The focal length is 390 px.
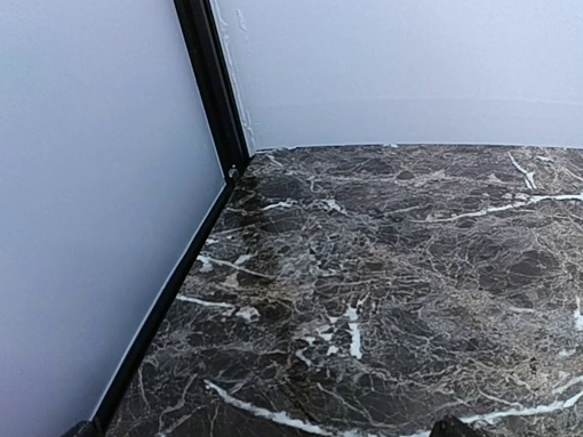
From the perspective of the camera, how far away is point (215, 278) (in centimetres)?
28.6

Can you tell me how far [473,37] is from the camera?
351mm

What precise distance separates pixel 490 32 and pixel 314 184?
24.9 cm

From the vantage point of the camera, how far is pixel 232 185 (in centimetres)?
47.3

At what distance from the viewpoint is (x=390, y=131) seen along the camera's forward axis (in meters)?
0.438

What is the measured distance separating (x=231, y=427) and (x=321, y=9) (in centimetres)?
38.5

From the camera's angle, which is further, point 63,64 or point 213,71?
point 213,71

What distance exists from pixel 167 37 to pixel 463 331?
373 mm

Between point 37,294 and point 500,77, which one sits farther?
point 500,77

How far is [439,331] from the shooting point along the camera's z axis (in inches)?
8.52

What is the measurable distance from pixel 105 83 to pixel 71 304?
0.171m

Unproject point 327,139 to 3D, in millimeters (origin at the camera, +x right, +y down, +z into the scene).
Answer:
(43, -94, 463)

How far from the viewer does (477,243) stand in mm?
270

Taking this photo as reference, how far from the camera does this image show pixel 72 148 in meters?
0.243

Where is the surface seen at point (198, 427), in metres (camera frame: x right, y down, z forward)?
(-0.050, 0.114, 0.188)

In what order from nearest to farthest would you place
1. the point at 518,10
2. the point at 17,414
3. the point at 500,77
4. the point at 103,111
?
1. the point at 17,414
2. the point at 103,111
3. the point at 518,10
4. the point at 500,77

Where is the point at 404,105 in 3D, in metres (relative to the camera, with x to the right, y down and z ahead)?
(0.127, -0.127, 0.416)

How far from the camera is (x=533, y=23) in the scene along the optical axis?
1.061 ft

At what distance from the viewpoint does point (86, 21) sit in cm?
24.6

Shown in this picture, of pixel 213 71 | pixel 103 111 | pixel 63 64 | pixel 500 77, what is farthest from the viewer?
pixel 213 71

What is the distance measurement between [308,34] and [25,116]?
11.67 inches

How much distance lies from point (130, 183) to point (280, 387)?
20.7 centimetres
